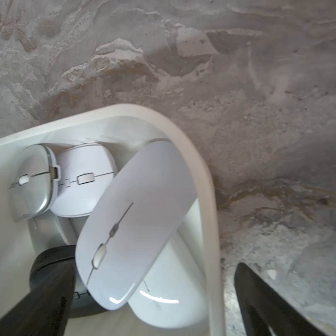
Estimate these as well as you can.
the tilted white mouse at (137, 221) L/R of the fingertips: left
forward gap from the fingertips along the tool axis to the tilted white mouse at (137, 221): 3 centimetres
